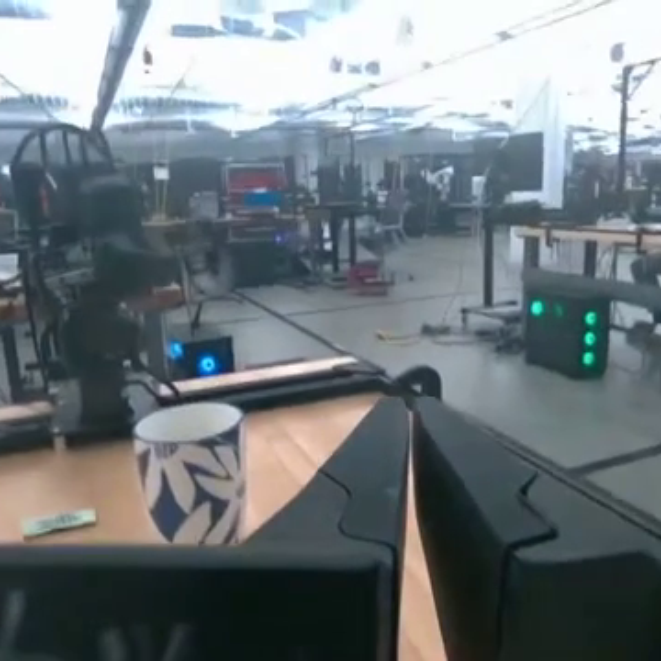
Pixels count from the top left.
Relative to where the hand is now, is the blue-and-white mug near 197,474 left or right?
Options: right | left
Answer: left
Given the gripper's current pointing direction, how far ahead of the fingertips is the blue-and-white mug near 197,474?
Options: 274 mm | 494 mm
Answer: 274 mm
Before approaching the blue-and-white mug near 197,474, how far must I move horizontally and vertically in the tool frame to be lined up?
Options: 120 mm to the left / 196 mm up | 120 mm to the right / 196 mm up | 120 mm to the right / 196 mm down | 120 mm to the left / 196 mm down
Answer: 120 mm to the left / 196 mm down
